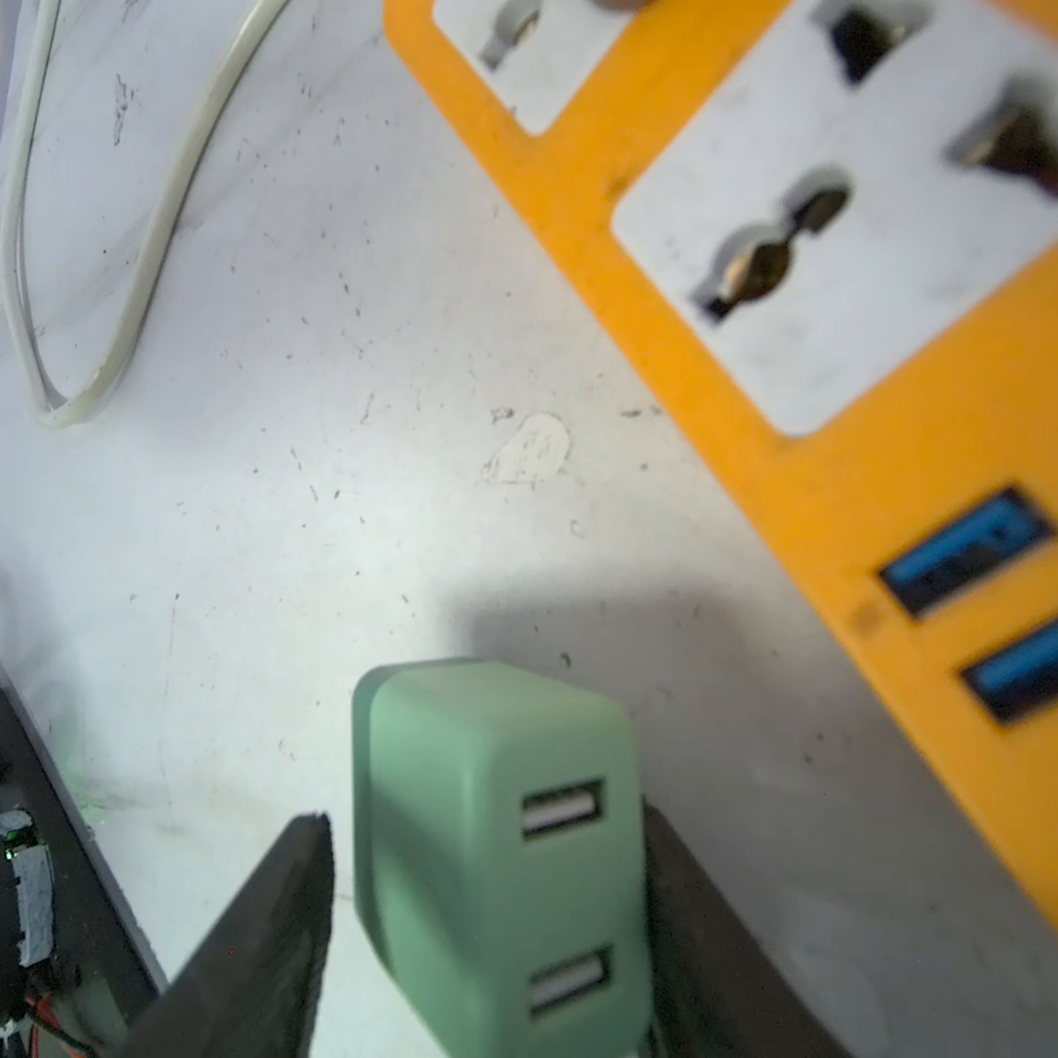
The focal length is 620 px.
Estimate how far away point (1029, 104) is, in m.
0.051
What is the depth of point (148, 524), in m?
0.210
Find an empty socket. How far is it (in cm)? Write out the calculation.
Pixel: (879, 203)
Opposite edges: (768, 29), (990, 295)
Span in the image = sqrt((990 - 768)^2 + (295 - 29)^2) = 346 px
Actual span ≈ 3.4 cm
Depth = focal length * actual span / span in the image = 620 * 3.4 / 346 = 6.1 cm
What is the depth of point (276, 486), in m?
0.166
